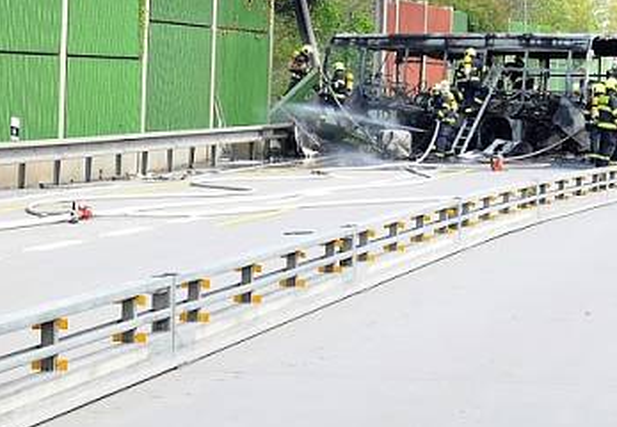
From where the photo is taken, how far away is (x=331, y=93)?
43.5 metres

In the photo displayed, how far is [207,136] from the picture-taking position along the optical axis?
38.9m

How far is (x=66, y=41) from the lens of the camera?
37072mm

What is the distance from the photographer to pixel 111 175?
34136 millimetres

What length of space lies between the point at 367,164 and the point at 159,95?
4.62m

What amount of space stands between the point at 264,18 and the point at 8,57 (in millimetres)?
17152

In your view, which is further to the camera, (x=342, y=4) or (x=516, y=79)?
(x=342, y=4)

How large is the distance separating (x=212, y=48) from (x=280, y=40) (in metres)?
17.7

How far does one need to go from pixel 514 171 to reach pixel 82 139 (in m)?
11.2

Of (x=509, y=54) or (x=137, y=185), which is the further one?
(x=509, y=54)

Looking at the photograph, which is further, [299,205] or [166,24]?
[166,24]

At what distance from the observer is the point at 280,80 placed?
62.3 m

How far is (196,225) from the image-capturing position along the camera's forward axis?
79.4 feet

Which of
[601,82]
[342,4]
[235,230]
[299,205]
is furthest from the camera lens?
[342,4]

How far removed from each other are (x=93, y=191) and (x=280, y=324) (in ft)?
52.0

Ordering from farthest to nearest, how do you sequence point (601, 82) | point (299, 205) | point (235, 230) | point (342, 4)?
point (342, 4) > point (601, 82) > point (299, 205) > point (235, 230)

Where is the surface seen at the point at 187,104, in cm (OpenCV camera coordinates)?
(-267, -242, 4468)

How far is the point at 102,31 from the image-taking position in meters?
39.1

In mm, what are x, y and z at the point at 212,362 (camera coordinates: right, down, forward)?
(-619, 957, 13041)

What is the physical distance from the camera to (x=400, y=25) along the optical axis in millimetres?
62846

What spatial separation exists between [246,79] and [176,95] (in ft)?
18.6

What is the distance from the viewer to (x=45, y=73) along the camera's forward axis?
36.0 m

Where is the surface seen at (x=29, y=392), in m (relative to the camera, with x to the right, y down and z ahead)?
(-1.47, 0.94, 10.67)
